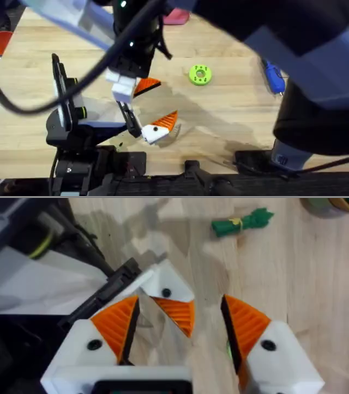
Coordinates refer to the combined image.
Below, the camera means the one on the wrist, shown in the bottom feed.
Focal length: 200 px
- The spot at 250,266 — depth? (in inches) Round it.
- Its depth is about 15 in.
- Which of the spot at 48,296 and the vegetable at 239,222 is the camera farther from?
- The vegetable at 239,222 is further away.
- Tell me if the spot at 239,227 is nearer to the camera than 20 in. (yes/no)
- Yes
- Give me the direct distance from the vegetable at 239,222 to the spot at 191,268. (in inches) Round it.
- The distance is about 5 in.
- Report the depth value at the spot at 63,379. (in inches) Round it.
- Estimated at 4 in.
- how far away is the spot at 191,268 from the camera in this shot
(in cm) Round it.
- Around 39 cm.
